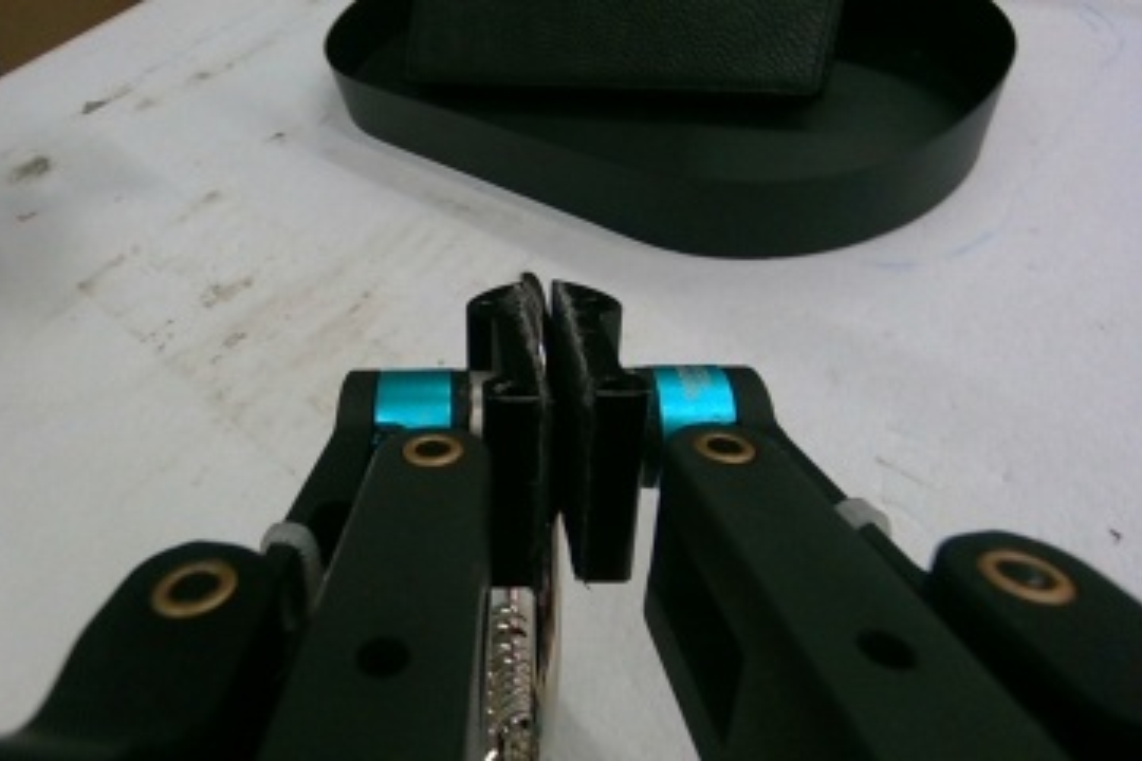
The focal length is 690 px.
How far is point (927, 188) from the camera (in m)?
0.208
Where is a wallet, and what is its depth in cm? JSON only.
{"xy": [686, 45], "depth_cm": 26.9}
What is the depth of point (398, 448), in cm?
7.7
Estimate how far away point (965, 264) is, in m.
0.201
